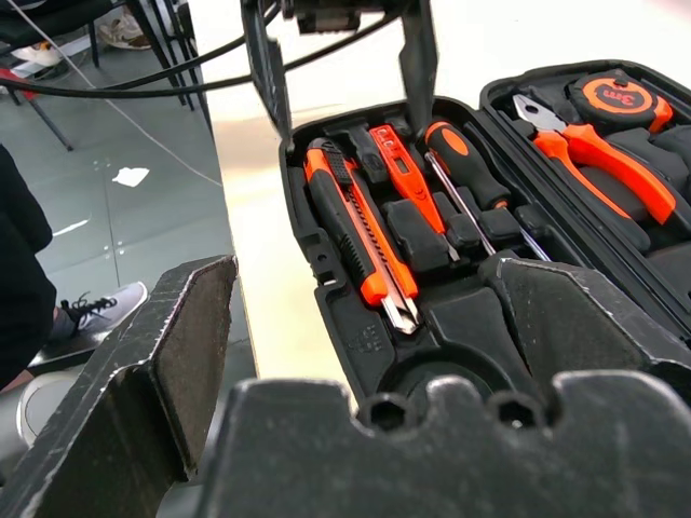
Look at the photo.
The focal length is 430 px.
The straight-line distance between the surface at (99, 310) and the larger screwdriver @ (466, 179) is 105.8 centimetres.
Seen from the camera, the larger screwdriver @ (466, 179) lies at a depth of 26.5 centimetres.
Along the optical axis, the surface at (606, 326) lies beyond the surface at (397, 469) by 2.3 centimetres.
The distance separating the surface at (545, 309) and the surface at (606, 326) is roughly 1.8 centimetres.
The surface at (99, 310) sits 105.7 centimetres from the camera.
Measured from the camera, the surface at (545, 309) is 8.2 centimetres away.
